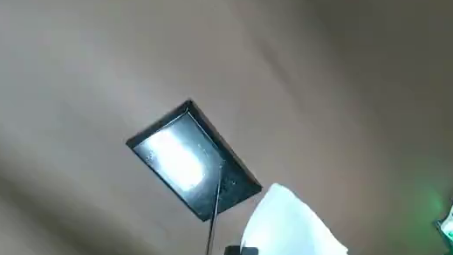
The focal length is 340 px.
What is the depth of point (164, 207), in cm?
62.9
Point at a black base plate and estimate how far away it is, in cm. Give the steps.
Location: (179, 158)
Opposite edges: (158, 120), (229, 208)
Span in pixels = √((229 − 158)² + (208 − 120)²) = 113 px
Actual span ≈ 20.3 cm
Distance from the camera = focal length × actual span ÷ span in pixels = 340 × 20.3 ÷ 113 = 61.1 cm
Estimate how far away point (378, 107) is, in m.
0.55
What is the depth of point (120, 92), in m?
0.52
